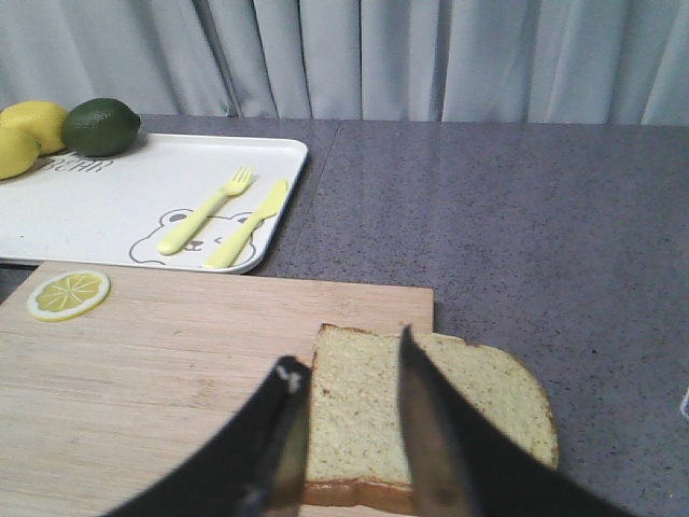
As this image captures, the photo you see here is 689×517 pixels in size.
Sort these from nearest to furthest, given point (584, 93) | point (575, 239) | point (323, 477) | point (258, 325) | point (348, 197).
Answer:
point (323, 477) < point (258, 325) < point (575, 239) < point (348, 197) < point (584, 93)

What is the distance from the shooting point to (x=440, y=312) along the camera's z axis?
0.415 meters

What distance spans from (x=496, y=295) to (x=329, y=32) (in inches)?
16.12

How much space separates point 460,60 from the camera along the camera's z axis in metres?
0.665

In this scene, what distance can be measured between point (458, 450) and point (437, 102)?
690 millimetres

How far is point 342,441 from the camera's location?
0.294 m

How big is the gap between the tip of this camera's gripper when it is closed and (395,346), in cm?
23.5

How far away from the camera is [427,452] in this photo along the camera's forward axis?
0.086 metres

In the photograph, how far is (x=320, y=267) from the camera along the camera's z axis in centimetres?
46.6

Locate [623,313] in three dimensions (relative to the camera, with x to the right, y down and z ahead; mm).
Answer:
(216, 52, 409)

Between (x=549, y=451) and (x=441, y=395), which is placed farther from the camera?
(x=549, y=451)

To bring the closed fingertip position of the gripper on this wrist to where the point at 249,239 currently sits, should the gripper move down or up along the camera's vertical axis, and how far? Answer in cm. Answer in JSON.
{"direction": "up", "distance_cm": 3.8}

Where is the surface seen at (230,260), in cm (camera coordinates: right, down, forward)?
(-9.5, 1.2, 46.0)

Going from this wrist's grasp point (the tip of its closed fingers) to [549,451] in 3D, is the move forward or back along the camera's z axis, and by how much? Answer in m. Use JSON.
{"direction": "forward", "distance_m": 0.165}

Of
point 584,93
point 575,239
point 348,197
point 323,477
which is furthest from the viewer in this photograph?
point 584,93

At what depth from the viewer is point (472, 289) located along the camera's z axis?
437 millimetres

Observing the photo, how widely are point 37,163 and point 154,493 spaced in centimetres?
67.9

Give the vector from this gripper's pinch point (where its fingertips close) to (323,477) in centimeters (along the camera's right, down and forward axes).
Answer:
(-1.2, 8.7, 15.7)

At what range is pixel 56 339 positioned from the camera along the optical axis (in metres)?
0.381

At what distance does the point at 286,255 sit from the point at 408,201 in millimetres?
150

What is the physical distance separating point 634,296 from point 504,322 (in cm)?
11.2

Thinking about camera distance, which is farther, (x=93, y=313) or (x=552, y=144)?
(x=552, y=144)

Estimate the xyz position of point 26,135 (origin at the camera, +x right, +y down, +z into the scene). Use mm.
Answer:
(-357, -126, 607)

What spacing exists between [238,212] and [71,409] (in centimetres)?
25.4

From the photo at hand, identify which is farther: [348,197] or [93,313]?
[348,197]

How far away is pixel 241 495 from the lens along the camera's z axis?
66mm

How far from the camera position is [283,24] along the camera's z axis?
2.186ft
